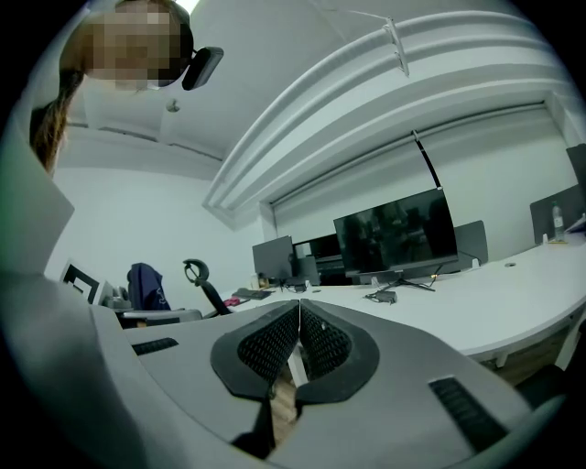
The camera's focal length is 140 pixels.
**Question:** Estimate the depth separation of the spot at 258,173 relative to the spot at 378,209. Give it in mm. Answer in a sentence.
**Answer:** Depth-wise, the spot at 258,173 exceeds the spot at 378,209 by 827 mm.

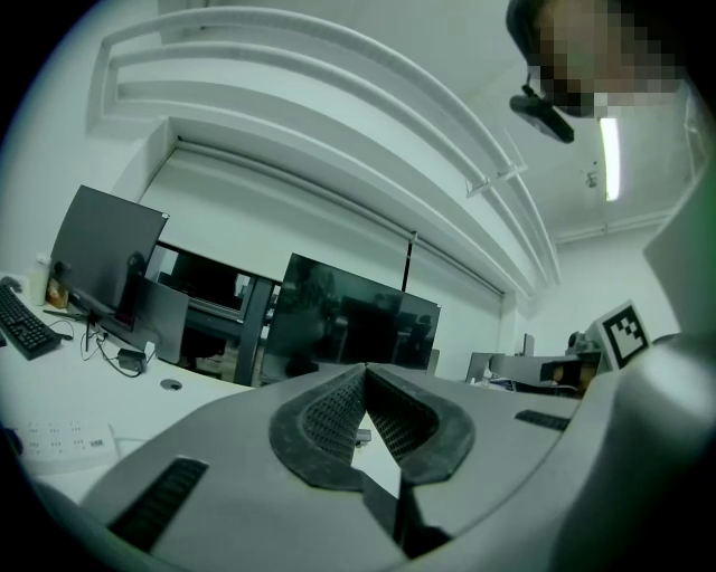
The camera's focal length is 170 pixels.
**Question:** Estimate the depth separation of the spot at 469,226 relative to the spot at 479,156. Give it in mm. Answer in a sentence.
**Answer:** Depth-wise, the spot at 469,226 exceeds the spot at 479,156 by 467 mm.

